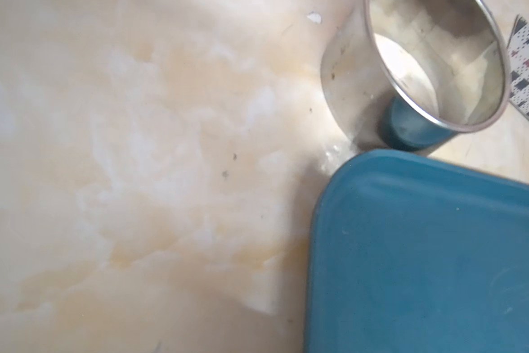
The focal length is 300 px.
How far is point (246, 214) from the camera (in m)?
0.108
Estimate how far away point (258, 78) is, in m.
0.121
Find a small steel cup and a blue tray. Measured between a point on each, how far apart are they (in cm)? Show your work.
Small steel cup: pixel (414, 70), depth ≈ 15.4 cm
Blue tray: pixel (510, 310), depth ≈ 13.5 cm
Difference in the image plane ≈ 11.5 cm
Depth difference = 15.4 − 13.5 = 1.9 cm
Total distance = √(difference in the image plane² + depth difference²) = √(11.5² + 1.9²) = 11.7 cm
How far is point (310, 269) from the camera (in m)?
0.108
